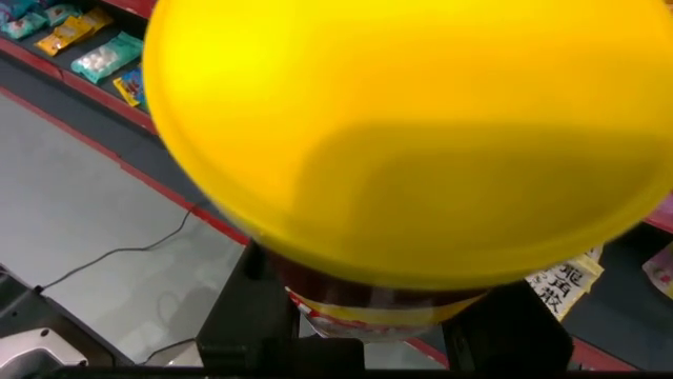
Question: How much distance lies between the floor seen at (95, 211) and the spot at (602, 259), point to point?
(A) 5 ft
(B) 3 ft
Answer: A

Question: How much distance lies between the spot at (46, 45) and the spot at (95, 195), point to point?
(A) 2 ft
(B) 4 ft
Answer: A

Question: How much distance lies between the spot at (38, 328) and the spot at (58, 25), point to point?
(A) 4 ft
(B) 2 ft
(C) 7 ft
(D) 13 ft
Answer: A

Question: Tell me the distance from the camera to the floor seen at (95, 211).
(A) 2 ft
(B) 4 ft
Answer: B

Question: What depth would a depth sensor at the camera report for the spot at (95, 195)?
(A) 13 ft
(B) 8 ft
(C) 5 ft
(D) 23 ft
Answer: C

